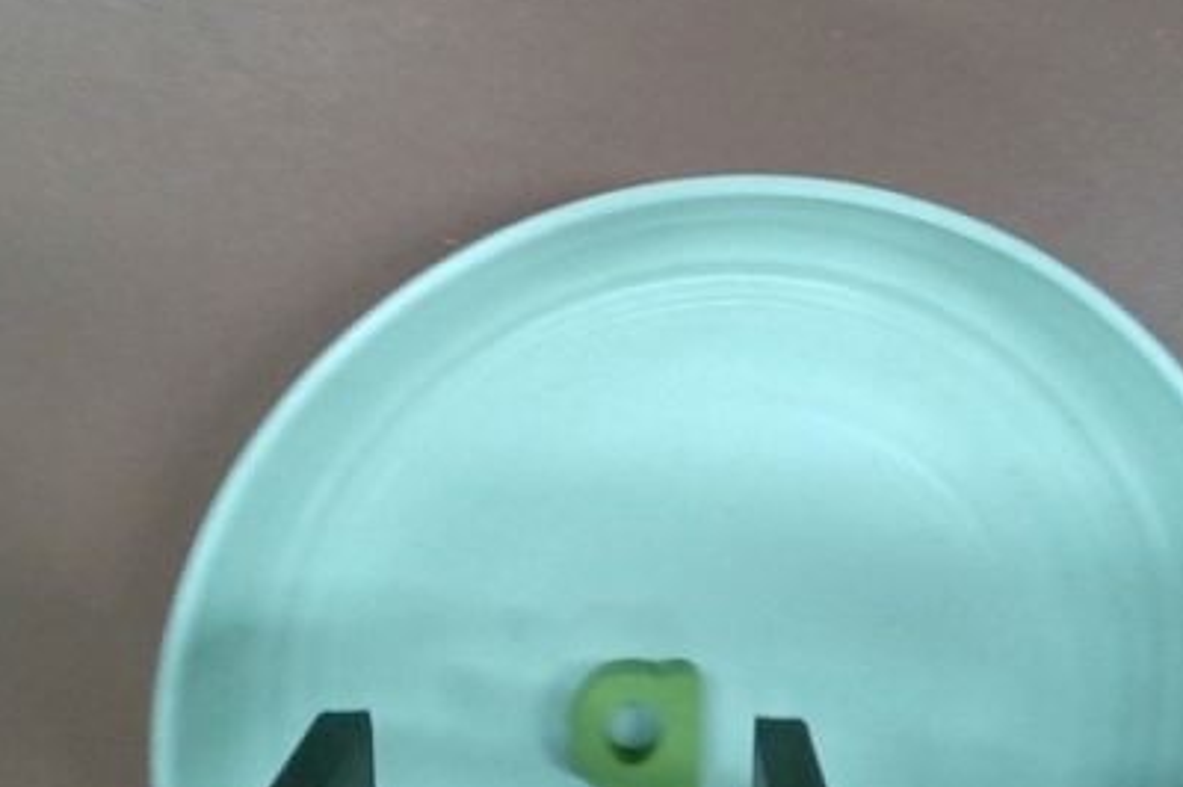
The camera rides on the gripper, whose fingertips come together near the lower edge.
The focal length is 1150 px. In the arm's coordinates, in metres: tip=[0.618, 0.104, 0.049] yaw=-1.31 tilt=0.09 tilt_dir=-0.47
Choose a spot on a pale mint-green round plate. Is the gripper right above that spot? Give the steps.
Pale mint-green round plate: at (808, 439)
Where the gripper would land: (566, 671)
Gap right in the image ≈ 0.045 m
Gap up in the image ≈ 0.042 m
Image right, in the arm's axes = (cos(yaw), sin(yaw)) = (cos(-1.31), sin(-1.31)) = (0.258, -0.966)
Image up, in the arm's axes = (-sin(yaw), cos(yaw)) = (0.966, 0.258)
Move = gap right · image right + gap up · image up = 0.045 · (0.258, -0.966) + 0.042 · (0.966, 0.258) = (0.052, -0.033) m
New position = tip + move = (0.618, 0.104) + (0.052, -0.033) = (0.670, 0.071) m
Distance to move = √(0.052² + (-0.033)²) = 0.062 m
Lined up (within 0.02 m)? 0.062 ≥ 0.02, so no
